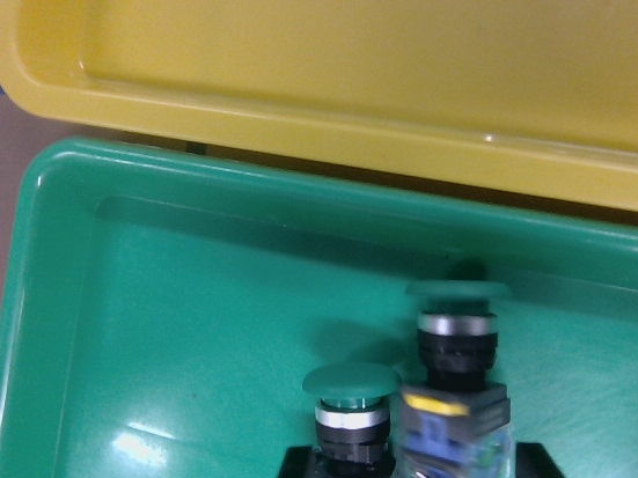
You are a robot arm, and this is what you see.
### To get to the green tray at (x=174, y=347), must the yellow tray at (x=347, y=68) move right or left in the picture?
left

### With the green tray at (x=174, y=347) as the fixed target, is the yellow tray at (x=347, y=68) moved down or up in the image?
down

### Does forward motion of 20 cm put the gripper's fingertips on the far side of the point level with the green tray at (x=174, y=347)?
yes

